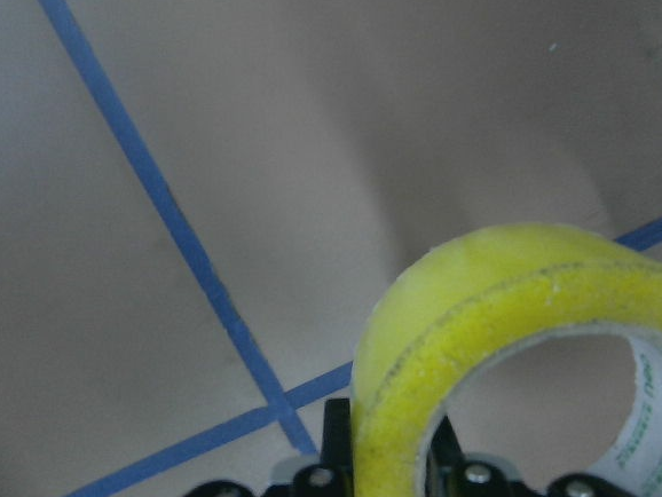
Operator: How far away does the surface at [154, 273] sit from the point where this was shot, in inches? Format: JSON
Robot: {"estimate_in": 9.4}
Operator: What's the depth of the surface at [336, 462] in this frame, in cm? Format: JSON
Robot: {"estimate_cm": 12.3}
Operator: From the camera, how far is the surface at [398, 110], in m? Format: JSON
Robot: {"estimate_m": 0.216}
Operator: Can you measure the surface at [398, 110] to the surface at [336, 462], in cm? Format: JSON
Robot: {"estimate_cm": 14.3}
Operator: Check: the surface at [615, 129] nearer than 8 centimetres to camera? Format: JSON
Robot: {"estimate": false}
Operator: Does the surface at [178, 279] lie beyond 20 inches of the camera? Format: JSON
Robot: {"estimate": false}
